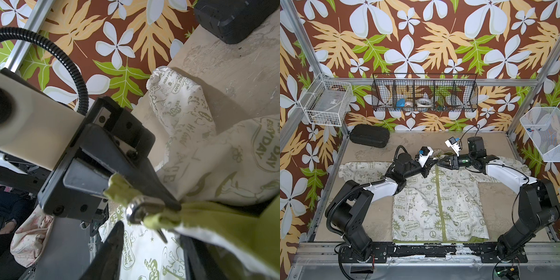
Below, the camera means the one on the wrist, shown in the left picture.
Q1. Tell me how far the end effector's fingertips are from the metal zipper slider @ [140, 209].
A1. 3 cm

